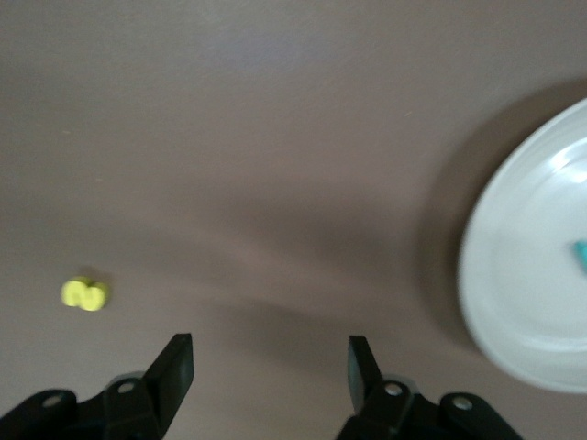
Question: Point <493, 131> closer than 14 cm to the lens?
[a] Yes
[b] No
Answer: b

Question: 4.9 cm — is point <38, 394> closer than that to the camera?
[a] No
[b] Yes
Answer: a

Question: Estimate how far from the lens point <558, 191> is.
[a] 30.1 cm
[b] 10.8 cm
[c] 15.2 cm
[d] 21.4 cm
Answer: d

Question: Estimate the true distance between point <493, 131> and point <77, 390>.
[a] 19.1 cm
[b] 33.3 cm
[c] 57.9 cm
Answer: b

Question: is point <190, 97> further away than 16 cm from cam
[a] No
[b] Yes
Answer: b

